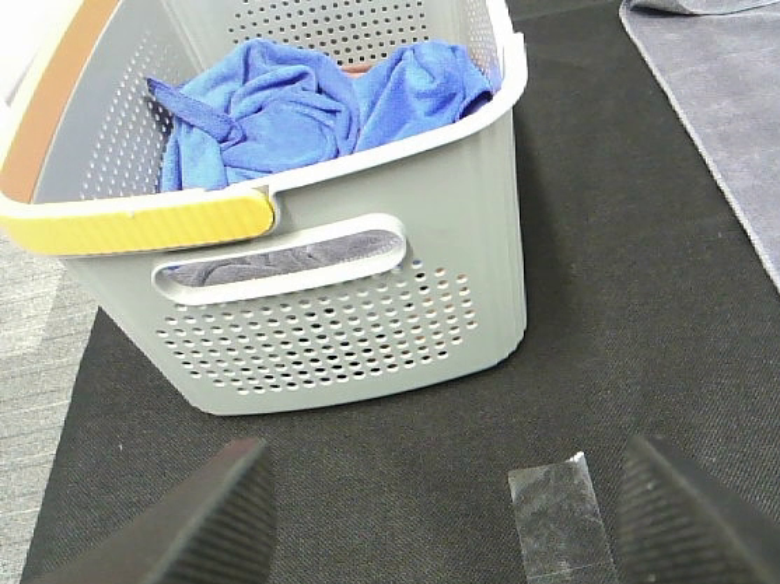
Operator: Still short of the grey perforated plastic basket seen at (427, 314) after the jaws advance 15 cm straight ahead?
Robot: Yes.
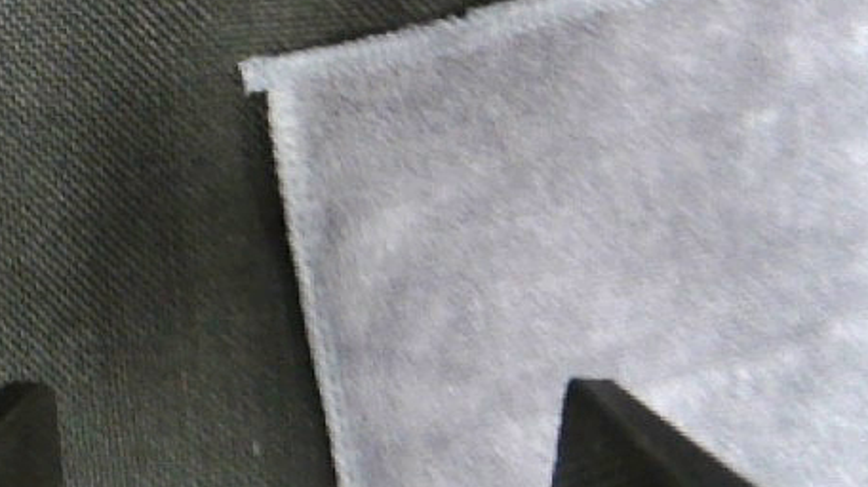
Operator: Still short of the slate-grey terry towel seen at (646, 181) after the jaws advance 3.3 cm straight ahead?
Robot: Yes.
